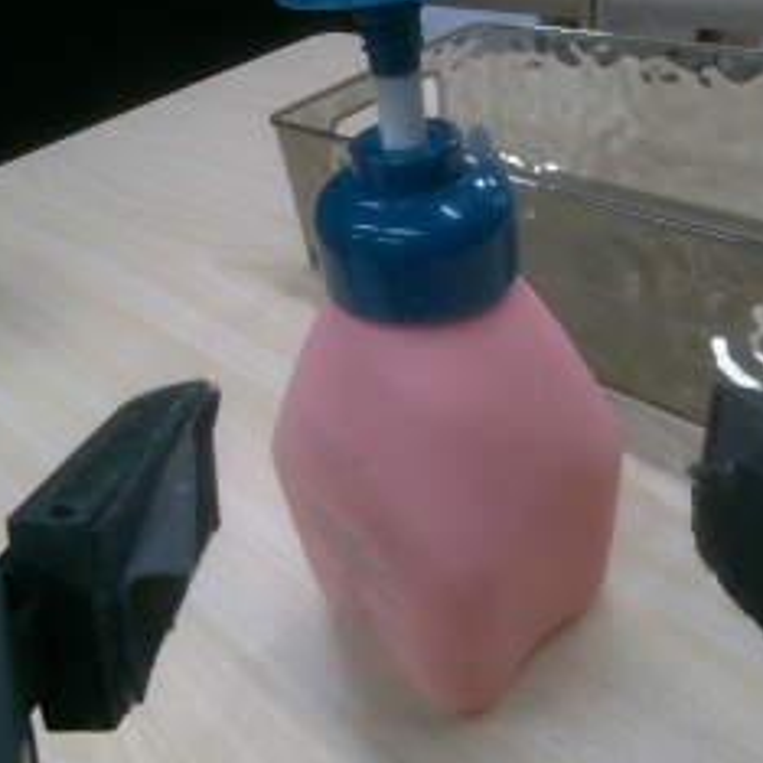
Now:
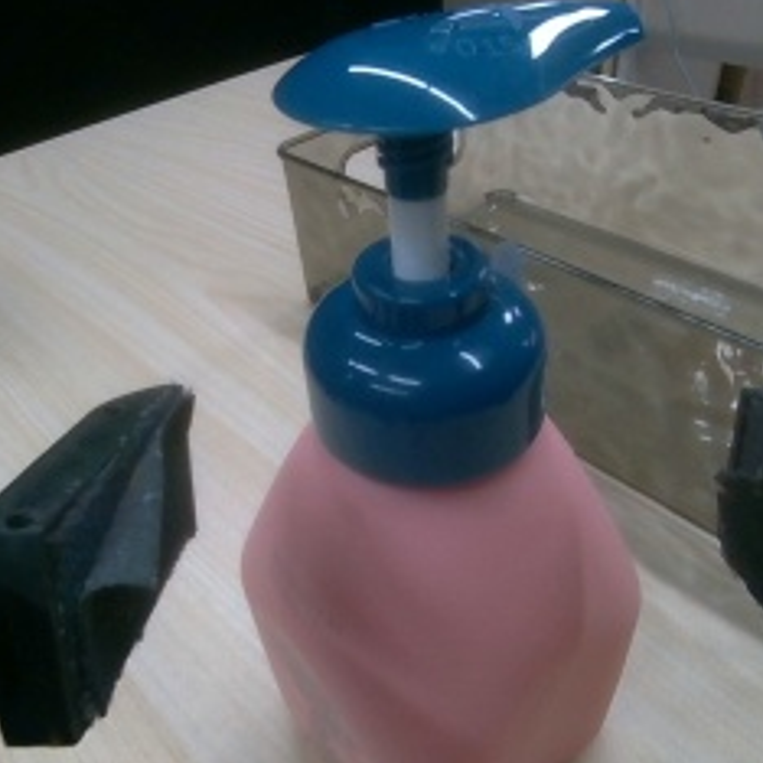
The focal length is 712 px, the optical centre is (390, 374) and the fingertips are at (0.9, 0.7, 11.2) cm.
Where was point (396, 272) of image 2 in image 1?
[384, 145]
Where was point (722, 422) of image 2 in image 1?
[694, 315]
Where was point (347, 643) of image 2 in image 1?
[370, 474]
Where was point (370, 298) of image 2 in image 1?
[365, 169]
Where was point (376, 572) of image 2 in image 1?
[389, 409]
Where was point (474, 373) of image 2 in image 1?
[453, 222]
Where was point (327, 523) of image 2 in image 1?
[344, 372]
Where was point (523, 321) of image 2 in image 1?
[495, 187]
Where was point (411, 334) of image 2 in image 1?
[402, 195]
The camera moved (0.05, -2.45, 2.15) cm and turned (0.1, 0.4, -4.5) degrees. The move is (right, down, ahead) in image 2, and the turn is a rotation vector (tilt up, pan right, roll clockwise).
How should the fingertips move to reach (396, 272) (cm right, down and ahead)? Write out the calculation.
Match in image 1: (384, 145)
Lens distortion: small
With the camera's turn undone = (384, 145) rotated by (-0.1, -0.4, 4.5) degrees = (397, 146)
Shift in y = 146 - 272 = -126 px
Pixels from centre = 146 - 374 = -228 px
Depth = (focal length · move down - pixels from centre · move ahead) / shift = (712 · (-2.45) - (-228) · 2.15) / (-126) = (-1744.4 - (-490.2)) / (-126) = -1254.2 / (-126) = 10.0 cm
Right of the camera = (x - centre x) · depth / focal length = (396 - 390) · 10.0 / 712 = 0.1 cm
Down from the camera = (y - centre y) · depth / focal length = (272 - 374) · 10.0 / 712 = -1.4 cm
Offset = (right, down, depth) - fingertips = (0.1, -1.4, 10.0) - (0.9, 0.7, 11.2) = (-0.8, -2.1, -1.2) cm
Would the fingertips close on that exact spot? no
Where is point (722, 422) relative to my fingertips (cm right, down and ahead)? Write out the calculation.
Match in image 1: (694, 315)
Lens distortion: small
With the camera's turn undone = (694, 315) rotated by (-0.1, -0.4, 4.5) degrees = (692, 340)
Shift in y = 340 - 422 = -82 px
Pixels from centre = 340 - 374 = -34 px
Depth = (focal length · move down - pixels from centre · move ahead) / shift = (712 · (-2.45) - (-34) · 2.15) / (-82) = (-1744.4 - (-73.1)) / (-82) = -1671.3 / (-82) = 20.4 cm
Right of the camera = (x - centre x) · depth / focal length = (722 - 390) · 20.4 / 712 = 9.5 cm
Down from the camera = (y - centre y) · depth / focal length = (422 - 374) · 20.4 / 712 = 1.4 cm
Offset = (right, down, depth) - fingertips = (9.5, 1.4, 20.4) - (0.9, 0.7, 11.2) = (8.6, 0.7, 9.2) cm
Would the fingertips close on that exact spot? no
